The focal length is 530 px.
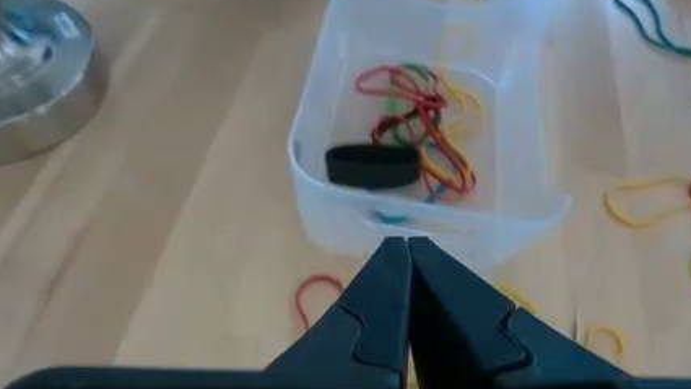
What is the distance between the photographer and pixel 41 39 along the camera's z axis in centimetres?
33.4

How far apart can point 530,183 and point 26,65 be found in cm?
33.5

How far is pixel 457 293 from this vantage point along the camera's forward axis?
0.261ft

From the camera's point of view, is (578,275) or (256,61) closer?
(578,275)

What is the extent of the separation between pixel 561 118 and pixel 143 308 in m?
0.32

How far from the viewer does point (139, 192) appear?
1.069 ft

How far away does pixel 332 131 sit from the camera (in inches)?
14.44

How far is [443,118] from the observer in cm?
38.3

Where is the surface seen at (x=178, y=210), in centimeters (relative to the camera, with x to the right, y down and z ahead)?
(-10.3, 1.0, 32.1)

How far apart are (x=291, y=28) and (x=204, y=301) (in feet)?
0.77

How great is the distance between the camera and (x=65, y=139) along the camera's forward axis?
0.34 meters

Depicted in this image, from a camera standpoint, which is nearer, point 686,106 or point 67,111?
point 67,111

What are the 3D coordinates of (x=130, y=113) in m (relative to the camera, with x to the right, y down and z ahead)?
(-0.148, -0.056, 0.358)

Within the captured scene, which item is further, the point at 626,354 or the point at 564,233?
the point at 564,233

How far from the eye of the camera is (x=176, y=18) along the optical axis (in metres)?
0.41

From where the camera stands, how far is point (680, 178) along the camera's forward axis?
0.38 metres

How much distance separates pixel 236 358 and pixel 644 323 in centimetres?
23.5
